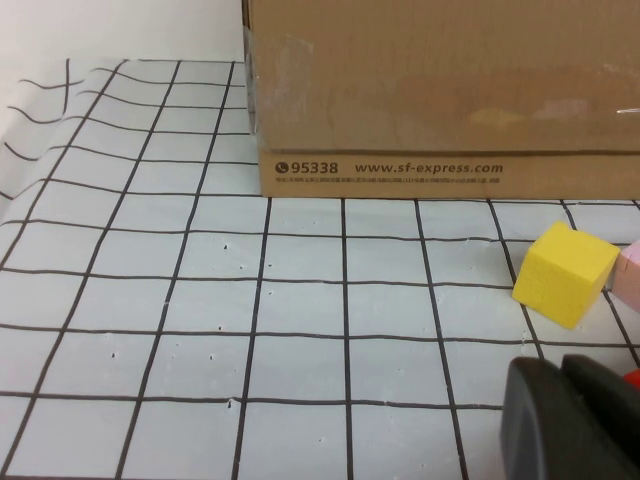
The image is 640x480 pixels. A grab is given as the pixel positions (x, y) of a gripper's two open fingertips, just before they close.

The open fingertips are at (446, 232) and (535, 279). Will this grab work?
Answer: No

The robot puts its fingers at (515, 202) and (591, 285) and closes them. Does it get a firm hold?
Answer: No

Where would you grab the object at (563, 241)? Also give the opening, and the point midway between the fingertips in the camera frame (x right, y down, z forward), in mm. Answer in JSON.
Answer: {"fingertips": [[511, 260], [612, 312]], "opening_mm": 61, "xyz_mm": [138, 21, 346]}

